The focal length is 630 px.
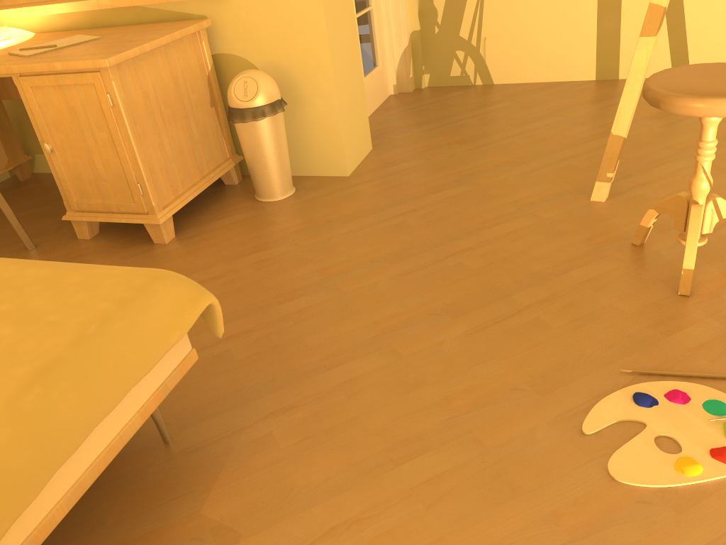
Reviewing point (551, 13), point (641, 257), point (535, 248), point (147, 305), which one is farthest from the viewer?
point (551, 13)

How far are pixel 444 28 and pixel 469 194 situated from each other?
65.3 inches

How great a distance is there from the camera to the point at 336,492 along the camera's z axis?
4.38ft

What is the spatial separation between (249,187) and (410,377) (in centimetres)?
157

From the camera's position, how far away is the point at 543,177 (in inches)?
101

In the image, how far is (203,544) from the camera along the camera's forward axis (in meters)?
1.27

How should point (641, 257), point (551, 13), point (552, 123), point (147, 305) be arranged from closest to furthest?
point (147, 305) → point (641, 257) → point (552, 123) → point (551, 13)

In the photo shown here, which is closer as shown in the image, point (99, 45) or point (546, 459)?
point (546, 459)

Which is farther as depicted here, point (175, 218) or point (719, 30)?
point (719, 30)

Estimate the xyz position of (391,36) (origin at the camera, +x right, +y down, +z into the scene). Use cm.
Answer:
(17, -140, 373)

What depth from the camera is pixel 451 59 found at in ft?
12.5

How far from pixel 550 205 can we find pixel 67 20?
233cm

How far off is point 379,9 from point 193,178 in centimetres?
168

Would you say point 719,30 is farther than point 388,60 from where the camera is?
No

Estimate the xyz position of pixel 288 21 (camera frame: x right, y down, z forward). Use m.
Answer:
(-0.30, -1.02, 2.56)

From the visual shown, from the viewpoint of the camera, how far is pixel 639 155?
2620 millimetres

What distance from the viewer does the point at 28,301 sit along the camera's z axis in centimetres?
135

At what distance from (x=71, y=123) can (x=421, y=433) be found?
1.76 m

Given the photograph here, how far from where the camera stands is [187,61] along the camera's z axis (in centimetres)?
257

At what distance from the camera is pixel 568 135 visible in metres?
2.93

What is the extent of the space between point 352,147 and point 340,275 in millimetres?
957

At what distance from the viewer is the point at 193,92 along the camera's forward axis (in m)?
2.62

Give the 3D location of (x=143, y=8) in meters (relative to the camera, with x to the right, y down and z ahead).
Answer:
(-0.96, -1.15, 2.74)
